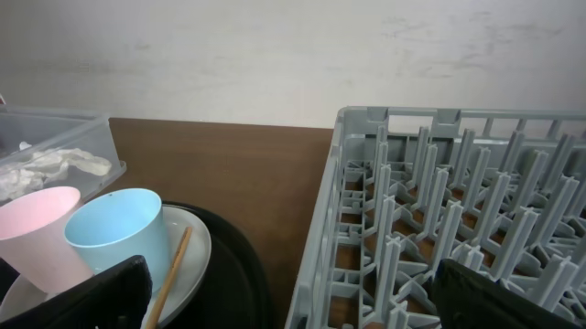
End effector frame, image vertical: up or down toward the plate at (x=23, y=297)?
down
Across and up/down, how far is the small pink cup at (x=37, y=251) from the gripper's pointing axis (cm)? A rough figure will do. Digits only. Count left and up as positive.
(+21, -10)
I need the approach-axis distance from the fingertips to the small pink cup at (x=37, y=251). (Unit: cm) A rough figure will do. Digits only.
12
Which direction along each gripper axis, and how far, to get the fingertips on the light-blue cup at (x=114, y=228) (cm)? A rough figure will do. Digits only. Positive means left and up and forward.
(+17, -10, +16)
